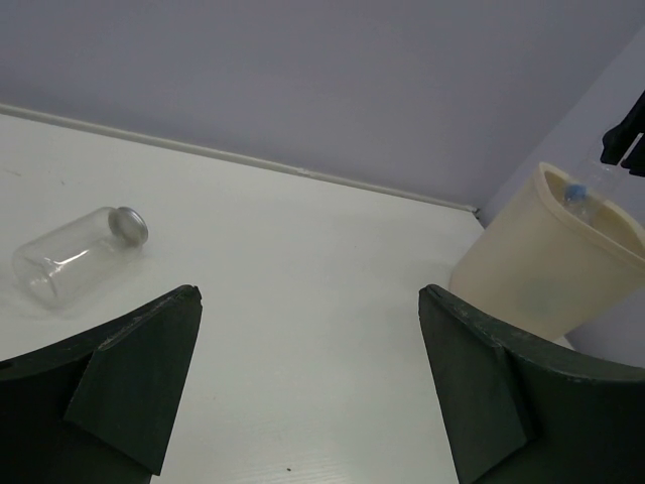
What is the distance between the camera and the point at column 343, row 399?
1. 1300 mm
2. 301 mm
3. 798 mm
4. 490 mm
4. 490 mm

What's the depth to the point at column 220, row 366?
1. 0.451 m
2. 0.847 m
1. 0.451 m

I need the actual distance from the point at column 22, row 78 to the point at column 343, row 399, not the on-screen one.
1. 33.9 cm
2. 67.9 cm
2. 67.9 cm

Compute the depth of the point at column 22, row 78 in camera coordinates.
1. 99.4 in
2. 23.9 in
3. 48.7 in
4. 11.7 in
2. 23.9 in

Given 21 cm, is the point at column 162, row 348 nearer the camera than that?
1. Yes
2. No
1. Yes

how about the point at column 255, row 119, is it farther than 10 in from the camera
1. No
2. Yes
2. Yes

